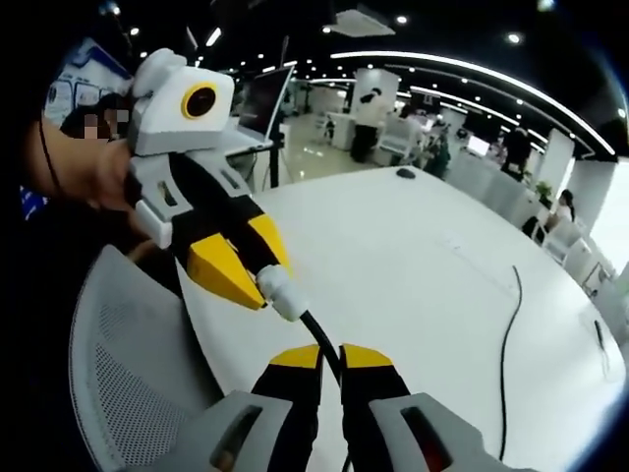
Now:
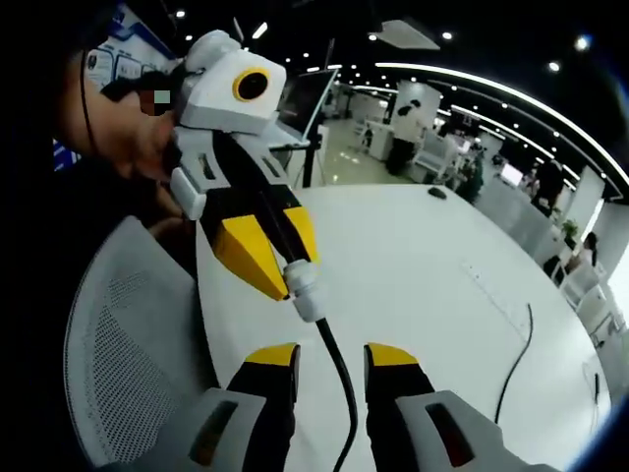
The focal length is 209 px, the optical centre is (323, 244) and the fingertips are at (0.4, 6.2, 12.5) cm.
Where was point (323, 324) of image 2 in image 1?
[307, 317]
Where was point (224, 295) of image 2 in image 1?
[211, 310]
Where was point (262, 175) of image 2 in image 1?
[222, 189]
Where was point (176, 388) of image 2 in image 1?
[178, 405]
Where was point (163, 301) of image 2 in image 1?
[153, 326]
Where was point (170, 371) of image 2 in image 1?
[170, 391]
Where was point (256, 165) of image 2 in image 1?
[215, 180]
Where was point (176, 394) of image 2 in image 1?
[179, 411]
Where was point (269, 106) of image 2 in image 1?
[221, 119]
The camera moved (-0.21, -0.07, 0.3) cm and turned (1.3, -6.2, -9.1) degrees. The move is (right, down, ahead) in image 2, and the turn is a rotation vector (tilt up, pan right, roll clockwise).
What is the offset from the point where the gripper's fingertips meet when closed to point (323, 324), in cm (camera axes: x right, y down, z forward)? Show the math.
Same point in image 1: (307, 317)
Lens distortion: small
Without the rotation = (307, 317) rotated by (-1.3, 6.2, 9.1) degrees = (318, 320)
Disparity in x = 318 - 323 = -5 px, too small to triangulate
Depth ≈ 10.8 cm
Right of the camera ≈ 0.0 cm
Down from the camera ≈ 4.4 cm
From the fingertips = (right, down, depth) - fingertips = (0.0, 4.4, 10.8) - (0.4, 6.2, 12.5) = (-0.4, -1.8, -1.7) cm
Between the fingers? maybe
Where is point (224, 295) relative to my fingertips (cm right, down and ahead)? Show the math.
Same point in image 1: (211, 310)
Lens distortion: too large to triangulate
Depth ≈ 30.4 cm
Right of the camera ≈ -16.0 cm
Down from the camera ≈ 8.3 cm
From the fingertips = (right, down, depth) - fingertips = (-16.0, 8.3, 30.4) - (0.4, 6.2, 12.5) = (-16.4, 2.1, 17.9) cm
Between the fingers? no
